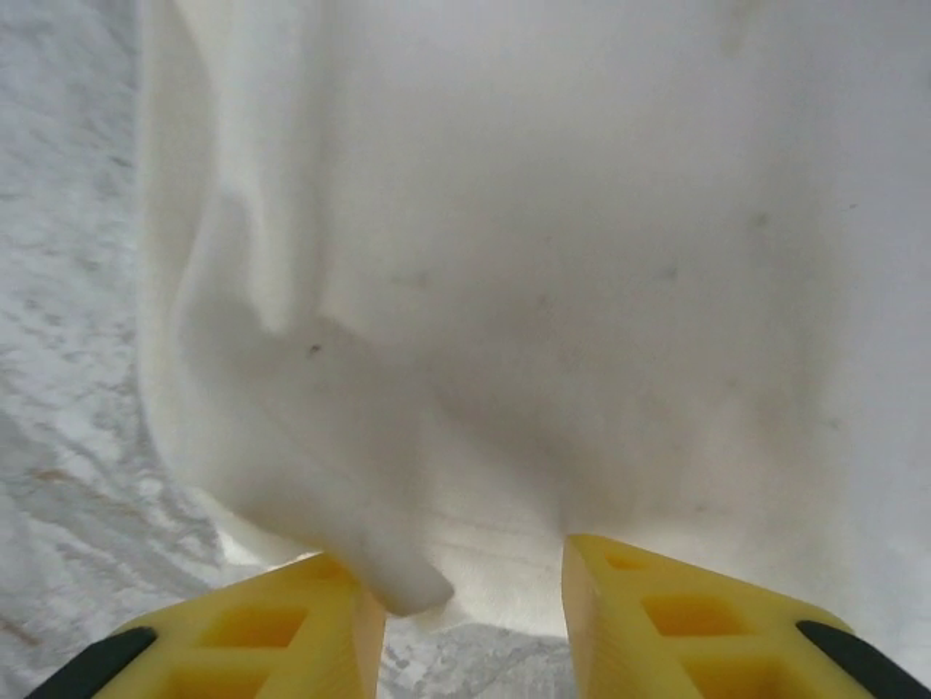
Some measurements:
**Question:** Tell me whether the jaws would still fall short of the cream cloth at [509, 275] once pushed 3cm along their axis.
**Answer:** No.

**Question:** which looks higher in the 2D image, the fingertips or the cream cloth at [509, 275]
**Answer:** The cream cloth at [509, 275].

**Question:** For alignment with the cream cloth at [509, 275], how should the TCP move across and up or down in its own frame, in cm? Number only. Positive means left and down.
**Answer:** [-0.5, -4.5]

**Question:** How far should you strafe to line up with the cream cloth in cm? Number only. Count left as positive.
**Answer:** -0.5

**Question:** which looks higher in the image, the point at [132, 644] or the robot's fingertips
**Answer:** The robot's fingertips.

